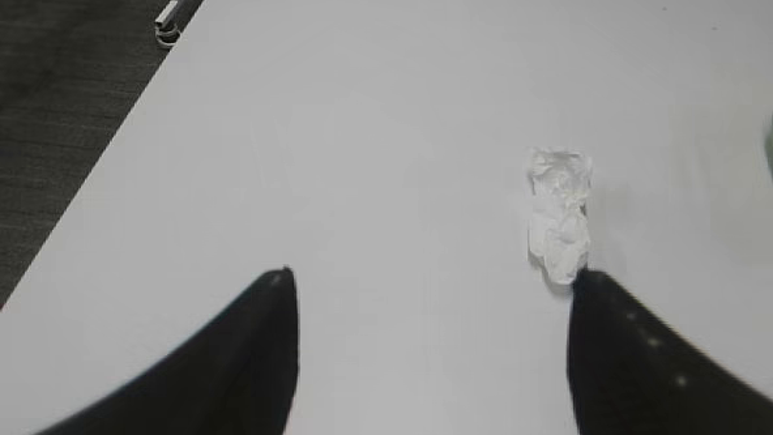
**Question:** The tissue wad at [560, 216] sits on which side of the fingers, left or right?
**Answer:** Right.

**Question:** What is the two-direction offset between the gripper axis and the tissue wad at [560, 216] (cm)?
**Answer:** 8.8 cm to the right, then 11.8 cm down.

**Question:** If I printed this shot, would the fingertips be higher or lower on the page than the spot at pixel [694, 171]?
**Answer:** Lower.

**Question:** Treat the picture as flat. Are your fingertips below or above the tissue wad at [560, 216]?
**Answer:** Below.

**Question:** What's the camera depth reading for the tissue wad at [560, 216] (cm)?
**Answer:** ~42.5 cm.

